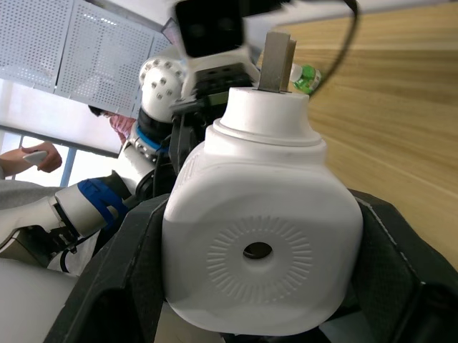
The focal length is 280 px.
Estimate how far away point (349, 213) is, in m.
0.07
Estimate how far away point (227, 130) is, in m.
0.08
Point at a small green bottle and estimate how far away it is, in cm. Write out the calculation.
Position in the image: (305, 78)
Edges: (298, 89), (310, 66)
Apparent size = √((310 - 298)² + (89 - 66)²) = 26 px
True size ≈ 4.3 cm
Depth = focal length · true size / apparent size = 280 · 4.3 / 26 = 46.3 cm
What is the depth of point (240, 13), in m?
0.17
